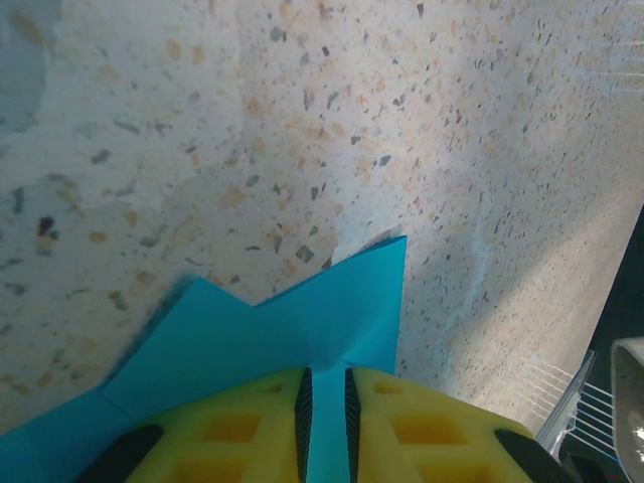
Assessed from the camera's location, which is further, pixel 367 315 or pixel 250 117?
pixel 367 315

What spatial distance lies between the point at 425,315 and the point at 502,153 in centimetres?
6.0

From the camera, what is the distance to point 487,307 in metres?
0.172

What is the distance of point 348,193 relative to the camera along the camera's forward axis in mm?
83

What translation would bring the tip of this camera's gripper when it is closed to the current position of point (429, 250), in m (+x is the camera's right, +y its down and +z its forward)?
(0.031, -0.032, 0.023)

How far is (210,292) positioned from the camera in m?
0.066

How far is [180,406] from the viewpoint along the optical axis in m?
0.069

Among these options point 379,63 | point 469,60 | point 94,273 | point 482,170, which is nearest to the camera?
point 94,273

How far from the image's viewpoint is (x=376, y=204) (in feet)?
0.300

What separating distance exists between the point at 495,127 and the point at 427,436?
9.4 cm

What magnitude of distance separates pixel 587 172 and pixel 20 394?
0.839 feet

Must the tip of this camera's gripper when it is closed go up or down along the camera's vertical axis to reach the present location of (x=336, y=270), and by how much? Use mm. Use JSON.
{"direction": "up", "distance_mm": 28}

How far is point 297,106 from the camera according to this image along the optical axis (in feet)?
0.219

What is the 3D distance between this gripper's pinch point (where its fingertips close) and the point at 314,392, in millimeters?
4

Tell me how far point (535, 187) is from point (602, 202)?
0.148m

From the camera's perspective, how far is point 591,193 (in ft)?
0.785

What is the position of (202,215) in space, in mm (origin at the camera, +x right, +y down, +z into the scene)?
(-19, -4, 61)

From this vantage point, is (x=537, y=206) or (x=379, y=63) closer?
(x=379, y=63)

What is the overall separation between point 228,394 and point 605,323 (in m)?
0.671

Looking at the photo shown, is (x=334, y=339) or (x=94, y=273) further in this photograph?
(x=334, y=339)

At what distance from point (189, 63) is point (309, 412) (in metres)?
0.072

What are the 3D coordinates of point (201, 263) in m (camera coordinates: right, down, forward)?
(-0.020, 0.004, 0.064)

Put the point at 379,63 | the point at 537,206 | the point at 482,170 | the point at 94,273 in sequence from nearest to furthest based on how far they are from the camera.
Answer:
the point at 94,273 → the point at 379,63 → the point at 482,170 → the point at 537,206

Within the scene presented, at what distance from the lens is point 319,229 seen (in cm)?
8.1

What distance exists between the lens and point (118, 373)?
59 millimetres

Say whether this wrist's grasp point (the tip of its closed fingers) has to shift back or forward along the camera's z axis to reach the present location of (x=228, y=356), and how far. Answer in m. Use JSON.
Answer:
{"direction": "back", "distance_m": 0.020}

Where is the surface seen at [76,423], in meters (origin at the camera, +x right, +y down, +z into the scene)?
(-0.036, 0.027, 0.057)
